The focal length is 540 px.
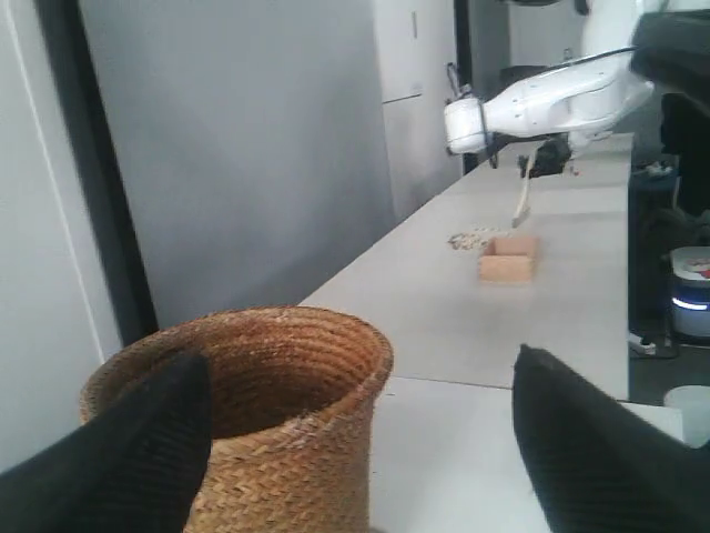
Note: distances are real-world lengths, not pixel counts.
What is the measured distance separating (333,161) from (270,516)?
1452mm

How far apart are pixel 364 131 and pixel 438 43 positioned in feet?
2.607

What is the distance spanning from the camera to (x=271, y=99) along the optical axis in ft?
4.728

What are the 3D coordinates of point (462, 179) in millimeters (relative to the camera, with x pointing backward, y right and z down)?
(-2607, 520, -298)

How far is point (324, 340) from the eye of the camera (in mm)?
570

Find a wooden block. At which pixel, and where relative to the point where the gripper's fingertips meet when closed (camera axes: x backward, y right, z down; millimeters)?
[508, 258], offset (-1102, 346, 5)

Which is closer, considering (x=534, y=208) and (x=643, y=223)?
(x=534, y=208)

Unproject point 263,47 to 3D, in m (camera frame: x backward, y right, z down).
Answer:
(-1.398, -0.228, -0.495)

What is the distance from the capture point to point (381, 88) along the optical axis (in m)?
2.023

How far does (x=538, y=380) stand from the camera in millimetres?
104

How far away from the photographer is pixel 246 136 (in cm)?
135.8

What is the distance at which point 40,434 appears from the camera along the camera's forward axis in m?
0.855

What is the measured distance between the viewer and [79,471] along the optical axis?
7.3 cm

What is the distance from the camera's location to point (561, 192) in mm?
2007

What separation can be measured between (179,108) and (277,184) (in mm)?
382

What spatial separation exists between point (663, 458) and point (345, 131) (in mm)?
1777

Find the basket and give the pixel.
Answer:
(277,422)

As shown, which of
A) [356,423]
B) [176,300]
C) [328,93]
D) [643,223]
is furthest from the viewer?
[643,223]

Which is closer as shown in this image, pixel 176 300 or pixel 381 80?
pixel 176 300
